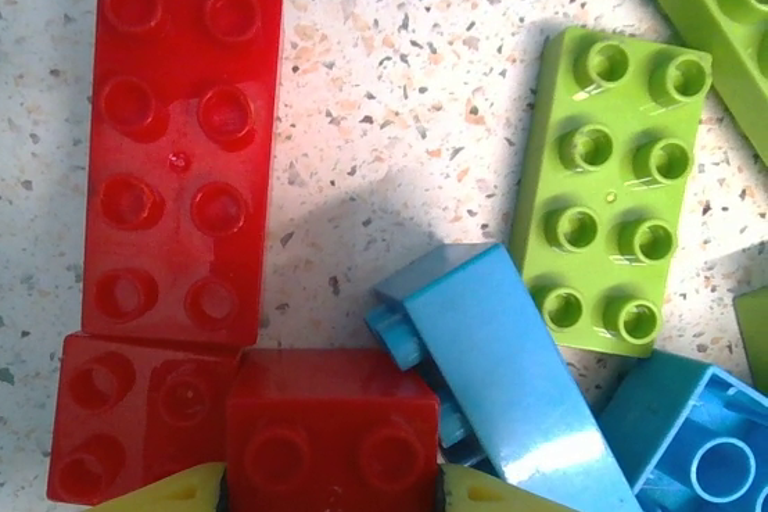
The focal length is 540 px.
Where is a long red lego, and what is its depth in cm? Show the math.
Position in the image: (187, 45)
Opposite edges: (90, 151), (270, 163)
Span in the image = sqrt((270 - 90)**2 + (163 - 151)**2) = 180 px
True span ~ 3.1 cm
Distance from the camera = focal length * true span / span in the image = 540 * 3.1 / 180 = 9.3 cm
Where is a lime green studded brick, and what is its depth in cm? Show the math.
Position in the image: (609, 160)
Opposite edges: (570, 346), (632, 38)
Span in the image = sqrt((632 - 570)**2 + (346 - 38)**2) = 314 px
True span ~ 6.3 cm
Distance from the camera = focal length * true span / span in the image = 540 * 6.3 / 314 = 10.8 cm
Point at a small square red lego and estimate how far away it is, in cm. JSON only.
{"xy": [140, 405], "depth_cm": 9.7}
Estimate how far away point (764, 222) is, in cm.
12.1
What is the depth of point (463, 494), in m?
0.078
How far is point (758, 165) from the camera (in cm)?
12.0
